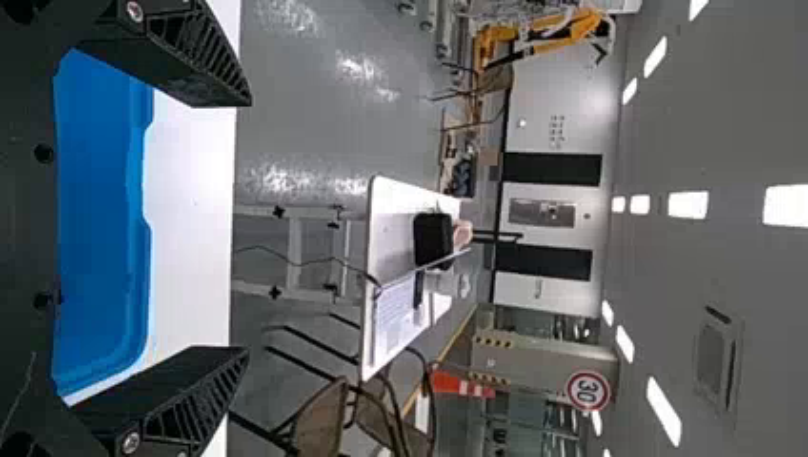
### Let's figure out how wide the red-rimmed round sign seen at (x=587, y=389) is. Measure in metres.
Best guess: 0.447 metres.

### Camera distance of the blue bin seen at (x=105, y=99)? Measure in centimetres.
32.6 centimetres from the camera.

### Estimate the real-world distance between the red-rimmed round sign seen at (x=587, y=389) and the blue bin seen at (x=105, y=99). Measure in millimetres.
5005 millimetres

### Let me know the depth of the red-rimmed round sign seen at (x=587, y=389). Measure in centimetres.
441.4 centimetres or so.

